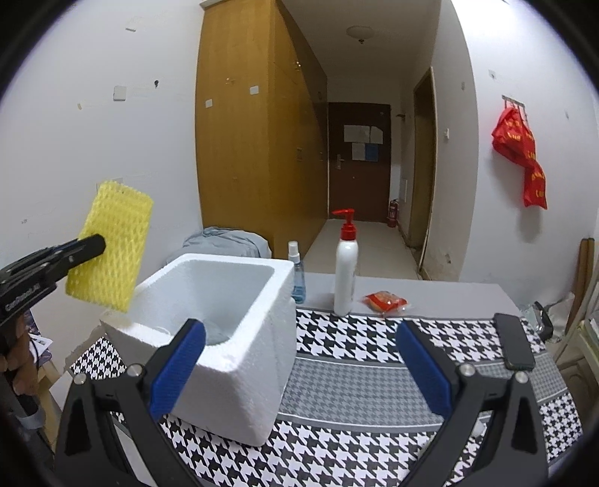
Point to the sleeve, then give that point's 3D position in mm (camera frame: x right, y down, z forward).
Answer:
(112, 244), at (-167, -10, 155)

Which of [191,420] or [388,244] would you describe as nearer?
[191,420]

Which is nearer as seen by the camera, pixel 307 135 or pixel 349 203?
pixel 307 135

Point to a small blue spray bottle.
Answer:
[298, 277]

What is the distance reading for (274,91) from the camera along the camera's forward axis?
1258mm

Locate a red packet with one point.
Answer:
[386,301]

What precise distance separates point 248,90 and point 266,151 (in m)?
0.463

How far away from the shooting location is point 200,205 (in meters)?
1.613

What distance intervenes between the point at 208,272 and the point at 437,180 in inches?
79.57

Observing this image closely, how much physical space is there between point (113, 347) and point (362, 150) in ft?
12.796

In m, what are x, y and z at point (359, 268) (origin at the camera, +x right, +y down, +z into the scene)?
(0.607, 0.136, 2.289)

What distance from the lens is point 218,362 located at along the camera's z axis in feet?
0.449

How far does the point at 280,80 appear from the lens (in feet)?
4.314

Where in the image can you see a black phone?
(515, 345)

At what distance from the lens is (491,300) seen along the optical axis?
1.372 feet

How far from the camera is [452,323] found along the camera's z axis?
0.373m

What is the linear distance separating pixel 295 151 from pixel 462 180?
4.542 feet

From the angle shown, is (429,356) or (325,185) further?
(325,185)

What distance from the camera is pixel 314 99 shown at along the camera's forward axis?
7.705ft

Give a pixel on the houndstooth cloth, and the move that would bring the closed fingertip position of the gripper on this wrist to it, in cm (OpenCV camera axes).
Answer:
(374, 375), offset (11.0, 14.1, 16.5)

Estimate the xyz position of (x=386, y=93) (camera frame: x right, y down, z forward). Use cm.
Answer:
(142.4, -266.5, 289.0)

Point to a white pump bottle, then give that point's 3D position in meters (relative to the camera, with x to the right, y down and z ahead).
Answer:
[346,270], at (0.081, 0.026, 0.393)

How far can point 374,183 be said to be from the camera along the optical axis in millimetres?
3582
